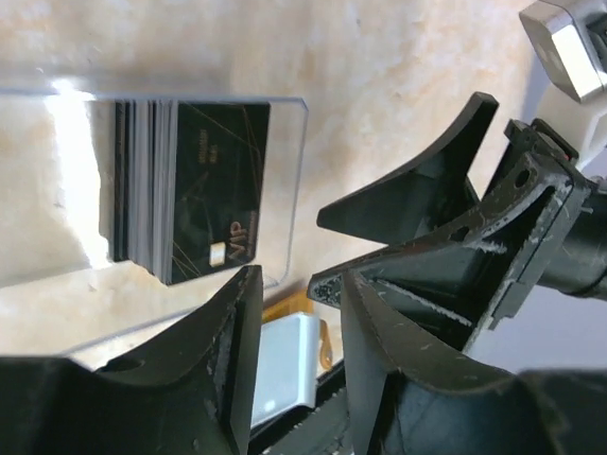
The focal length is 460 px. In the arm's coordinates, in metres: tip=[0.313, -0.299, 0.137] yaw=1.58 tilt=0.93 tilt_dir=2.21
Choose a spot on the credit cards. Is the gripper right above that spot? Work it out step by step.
Credit cards: pixel (206, 186)
Where the gripper would land: (151, 214)
Error right in the image: about 0.023 m
Error up in the image: about 0.010 m
Image right, in the arm's axes = (cos(yaw), sin(yaw)) = (cos(1.58), sin(1.58)) = (-0.009, 1.000)
Image up, in the arm's axes = (-sin(yaw), cos(yaw)) = (-1.000, -0.009)
Move = error right * image right + error up * image up = 0.023 * (-0.009, 1.000) + 0.010 * (-1.000, -0.009) = (-0.010, 0.023) m
Goal = tip + move = (0.313, -0.299) + (-0.010, 0.023) = (0.303, -0.276) m
Distance to move = sqrt((-0.010)^2 + 0.023^2) = 0.025 m
Lined up (within 0.02 m)? 0.025 >= 0.02, so no
